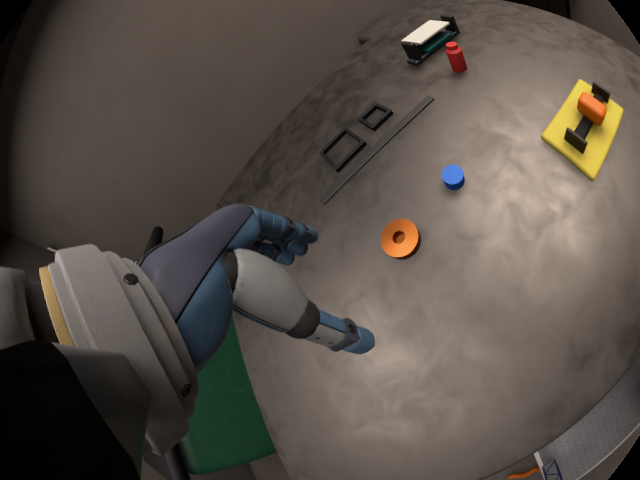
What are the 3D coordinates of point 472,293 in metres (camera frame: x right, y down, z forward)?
(0.194, 0.068, 0.237)

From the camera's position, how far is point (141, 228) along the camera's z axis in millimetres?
1460

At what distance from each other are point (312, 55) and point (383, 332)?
5.100 feet

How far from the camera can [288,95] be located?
1274 mm

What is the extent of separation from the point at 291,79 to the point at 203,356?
61.89 inches

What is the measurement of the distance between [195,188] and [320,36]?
1376mm

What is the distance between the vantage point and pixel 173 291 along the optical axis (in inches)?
2.07

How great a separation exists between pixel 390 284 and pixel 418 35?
0.578m

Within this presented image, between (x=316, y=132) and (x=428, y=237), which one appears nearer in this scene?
(x=428, y=237)

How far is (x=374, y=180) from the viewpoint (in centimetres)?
38.8

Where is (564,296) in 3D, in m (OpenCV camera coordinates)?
(0.296, 0.068, 0.151)

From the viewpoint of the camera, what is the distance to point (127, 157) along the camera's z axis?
1052 millimetres

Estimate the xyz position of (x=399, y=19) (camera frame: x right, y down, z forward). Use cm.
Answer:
(28.9, -80.1, 50.3)

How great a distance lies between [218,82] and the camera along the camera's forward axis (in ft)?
3.379

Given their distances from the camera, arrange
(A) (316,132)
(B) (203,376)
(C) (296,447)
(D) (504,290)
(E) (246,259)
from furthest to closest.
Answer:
(B) (203,376) → (A) (316,132) → (C) (296,447) → (D) (504,290) → (E) (246,259)

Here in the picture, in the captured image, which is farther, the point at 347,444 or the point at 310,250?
the point at 310,250

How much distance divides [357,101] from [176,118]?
1216 millimetres

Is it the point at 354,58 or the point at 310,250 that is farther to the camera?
the point at 354,58

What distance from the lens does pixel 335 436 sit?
27.6cm

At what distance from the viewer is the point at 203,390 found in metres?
0.594

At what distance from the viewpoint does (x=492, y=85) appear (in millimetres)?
268

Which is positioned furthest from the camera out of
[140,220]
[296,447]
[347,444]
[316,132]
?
[140,220]
